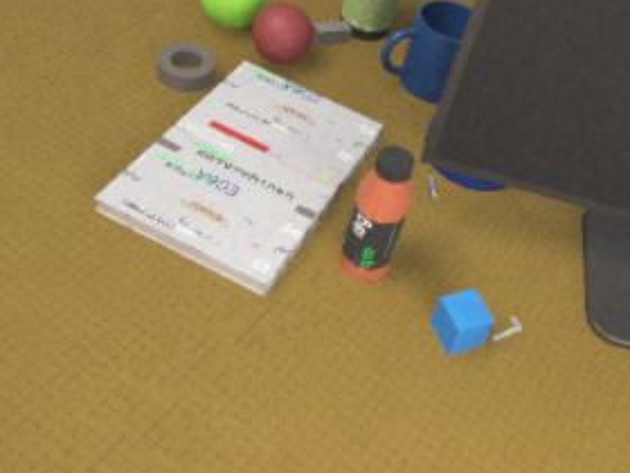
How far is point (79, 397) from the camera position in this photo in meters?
0.606

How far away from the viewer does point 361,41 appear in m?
0.938

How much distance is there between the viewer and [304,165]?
0.766m

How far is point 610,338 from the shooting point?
698 millimetres

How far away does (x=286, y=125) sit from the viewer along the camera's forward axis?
2.620 ft

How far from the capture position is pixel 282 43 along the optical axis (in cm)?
83.8

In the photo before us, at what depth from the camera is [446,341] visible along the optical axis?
0.670m

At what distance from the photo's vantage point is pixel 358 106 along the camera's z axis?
33.83 inches

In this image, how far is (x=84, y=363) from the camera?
0.622 meters

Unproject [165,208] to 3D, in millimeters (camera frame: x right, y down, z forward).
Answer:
(-124, -26, 706)
